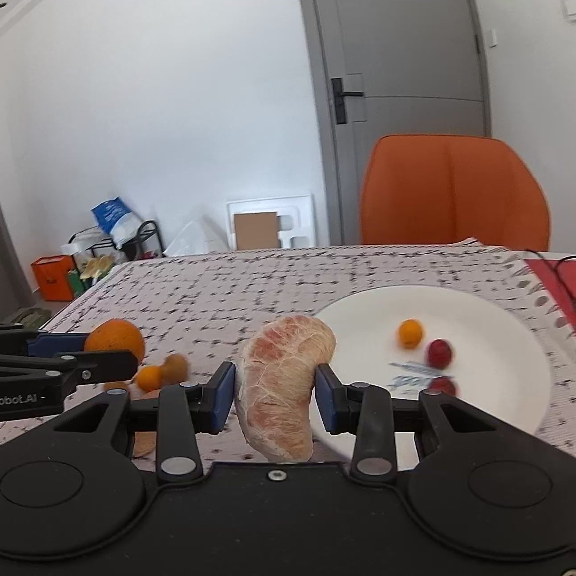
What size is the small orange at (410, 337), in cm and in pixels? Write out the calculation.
True size ≈ 2.8 cm
Edges: (410, 318), (410, 350)
Size in pixels = 350 − 318 = 32 px
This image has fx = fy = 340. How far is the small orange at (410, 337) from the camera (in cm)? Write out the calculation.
Distance from the camera = focal length × true size / size in pixels = 340 × 2.8 / 32 = 29.7 cm
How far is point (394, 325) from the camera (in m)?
0.296
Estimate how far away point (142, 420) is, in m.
0.084
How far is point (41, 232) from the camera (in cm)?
213.7
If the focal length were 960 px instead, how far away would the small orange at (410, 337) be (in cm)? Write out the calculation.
Distance from the camera = focal length × true size / size in pixels = 960 × 2.8 / 32 = 84.0 cm
